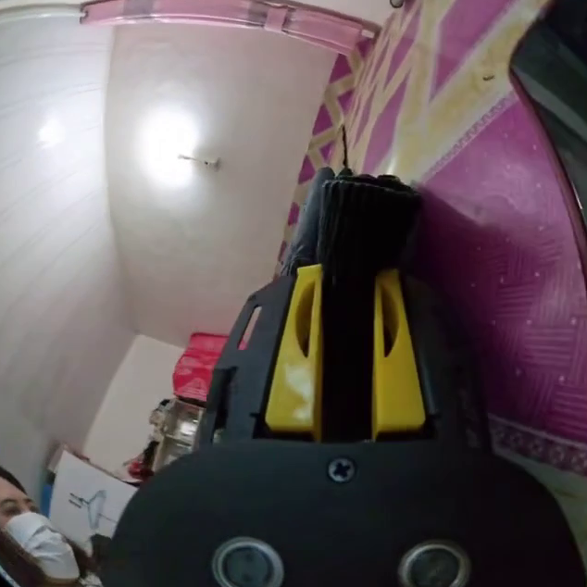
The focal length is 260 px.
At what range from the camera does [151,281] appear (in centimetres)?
314.5

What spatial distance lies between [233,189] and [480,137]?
7.478 feet

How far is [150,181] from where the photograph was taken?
224.1cm

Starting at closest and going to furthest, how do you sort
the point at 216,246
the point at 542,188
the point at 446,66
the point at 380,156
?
the point at 542,188 < the point at 446,66 < the point at 380,156 < the point at 216,246

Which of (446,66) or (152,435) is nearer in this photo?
(446,66)

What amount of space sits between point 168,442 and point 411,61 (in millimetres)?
3831

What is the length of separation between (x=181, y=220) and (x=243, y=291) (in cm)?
100.2

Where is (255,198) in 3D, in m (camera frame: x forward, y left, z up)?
(2.200, 0.356, 0.811)

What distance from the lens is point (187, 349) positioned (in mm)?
3483

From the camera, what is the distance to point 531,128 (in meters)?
0.087

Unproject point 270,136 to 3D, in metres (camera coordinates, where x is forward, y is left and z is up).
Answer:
(1.812, 0.221, 1.192)

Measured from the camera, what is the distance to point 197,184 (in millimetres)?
2200

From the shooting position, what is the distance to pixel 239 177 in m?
2.089

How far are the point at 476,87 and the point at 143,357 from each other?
447.2 cm

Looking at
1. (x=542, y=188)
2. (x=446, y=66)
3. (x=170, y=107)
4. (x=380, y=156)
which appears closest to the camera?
(x=542, y=188)

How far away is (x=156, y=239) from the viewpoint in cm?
269.1

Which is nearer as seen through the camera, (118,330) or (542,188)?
(542,188)

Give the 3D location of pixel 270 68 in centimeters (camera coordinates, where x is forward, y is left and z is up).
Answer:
(146.4, 25.0, 157.8)

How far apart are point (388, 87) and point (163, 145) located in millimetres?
2213

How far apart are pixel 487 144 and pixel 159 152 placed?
8.562ft

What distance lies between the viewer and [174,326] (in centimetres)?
367.7

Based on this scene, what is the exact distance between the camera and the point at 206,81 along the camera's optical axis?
1.579 metres
